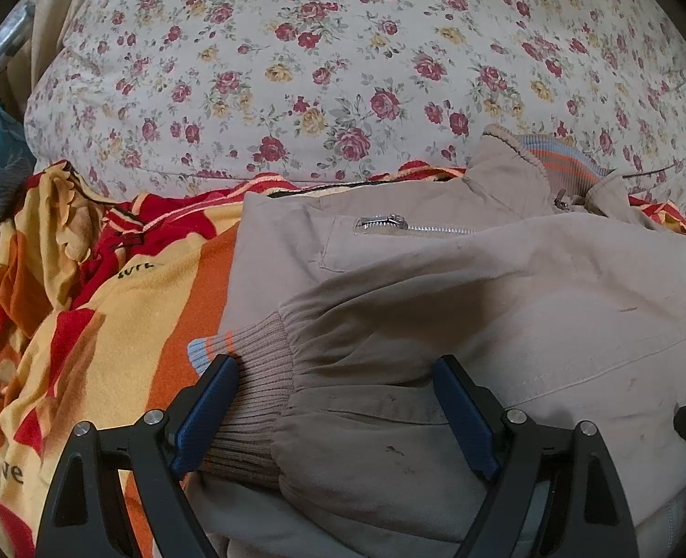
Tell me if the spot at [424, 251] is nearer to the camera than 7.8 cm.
No
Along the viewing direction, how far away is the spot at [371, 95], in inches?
Close to 8 in.
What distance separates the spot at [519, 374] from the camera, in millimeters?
About 96 mm from the camera.
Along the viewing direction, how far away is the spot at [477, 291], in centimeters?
The camera is 11 cm from the spot at [477, 291].
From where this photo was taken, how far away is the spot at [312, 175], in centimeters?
It's about 25 cm away.
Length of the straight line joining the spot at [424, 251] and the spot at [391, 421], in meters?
Roughly 0.07 m in a straight line.
